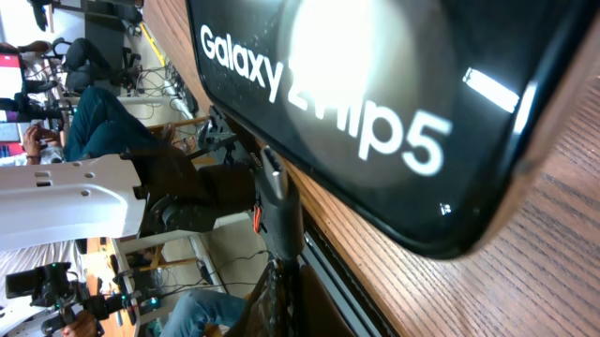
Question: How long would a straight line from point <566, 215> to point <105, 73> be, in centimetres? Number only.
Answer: 356.8

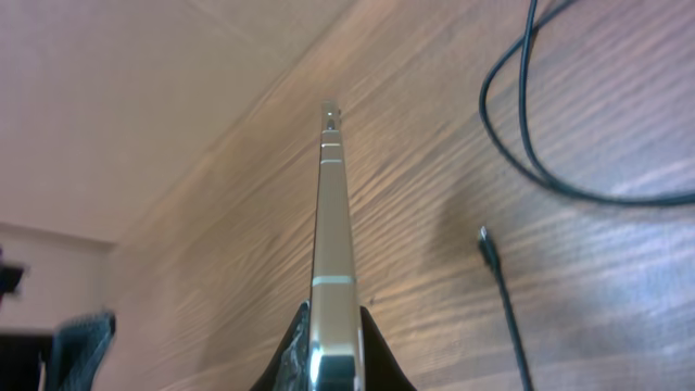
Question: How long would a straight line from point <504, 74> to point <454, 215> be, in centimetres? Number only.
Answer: 12.9

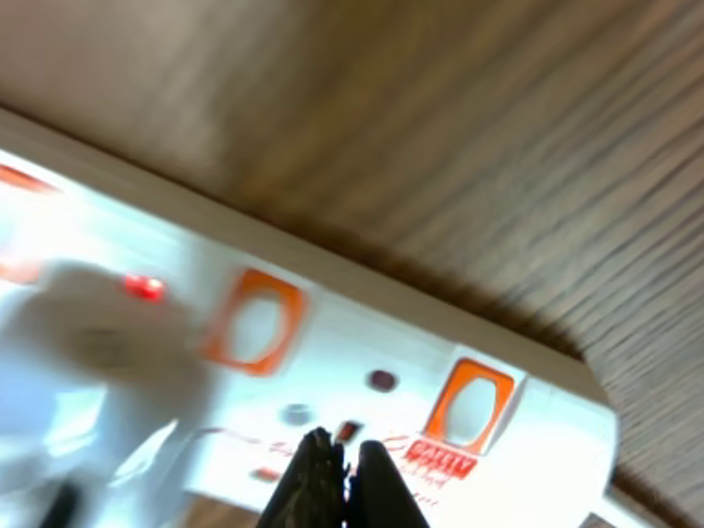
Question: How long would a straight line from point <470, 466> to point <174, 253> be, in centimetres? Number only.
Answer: 8.8

